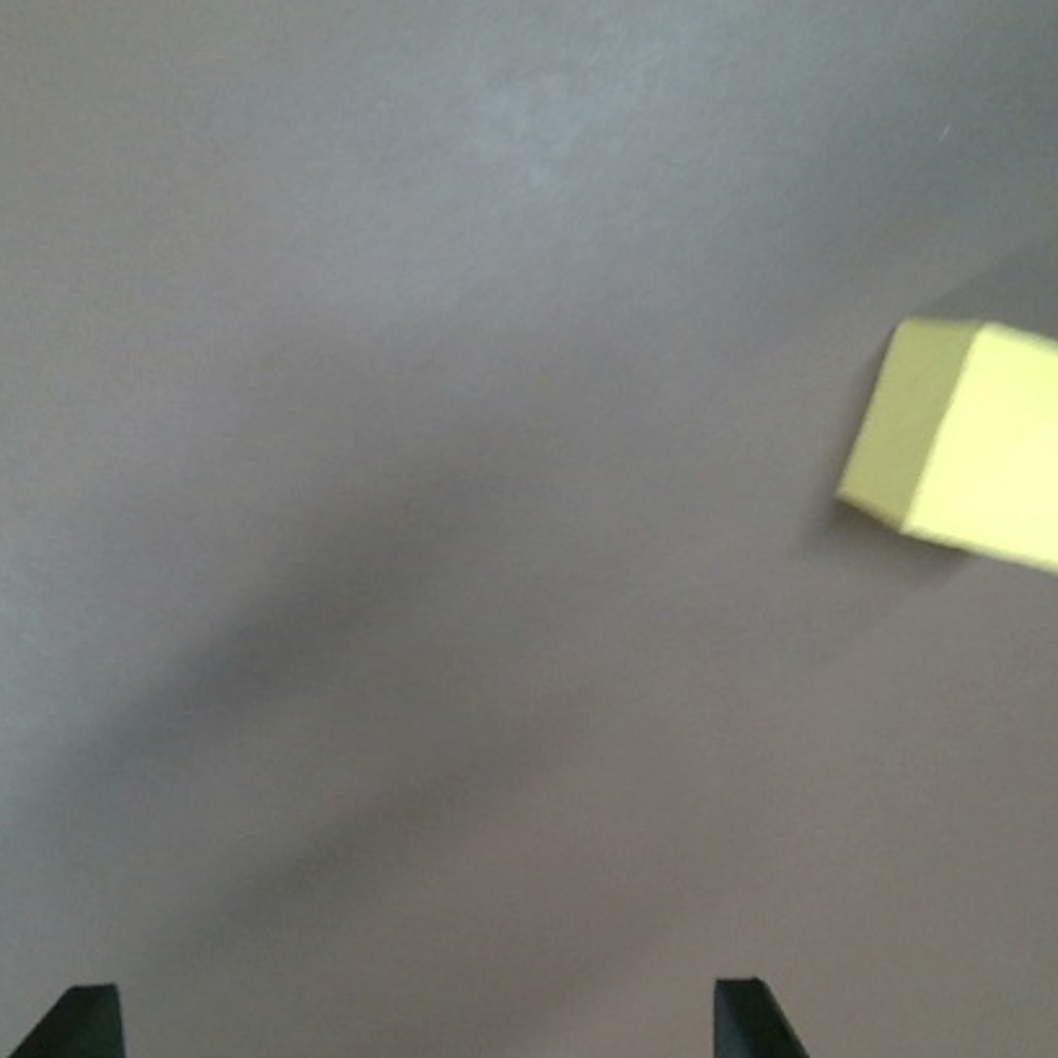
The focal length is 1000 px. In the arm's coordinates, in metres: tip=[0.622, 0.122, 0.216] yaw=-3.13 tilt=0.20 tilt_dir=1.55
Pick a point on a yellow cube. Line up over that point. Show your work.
Yellow cube: pixel (994, 438)
Spot straight below the gripper: (455, 601)
Offset right in the image ≈ 0.168 m
Offset up in the image ≈ 0.065 m
Image right, in the arm's axes = (cos(yaw), sin(yaw)) = (cos(-3.13), sin(-3.13)) = (-1.000, -0.012)
Image up, in the arm's axes = (-sin(yaw), cos(yaw)) = (0.012, -1.000)
Move = offset right · image right + offset up · image up = 0.168 · (-1.000, -0.012) + 0.065 · (0.012, -1.000) = (-0.167, -0.067) m
Goal = tip + move = (0.622, 0.122) + (-0.167, -0.067) = (0.455, 0.055) m
Distance to move = √((-0.167)² + (-0.067)²) = 0.180 m
Already lined up (within 0.02 m)? 0.180 ≥ 0.02, so no
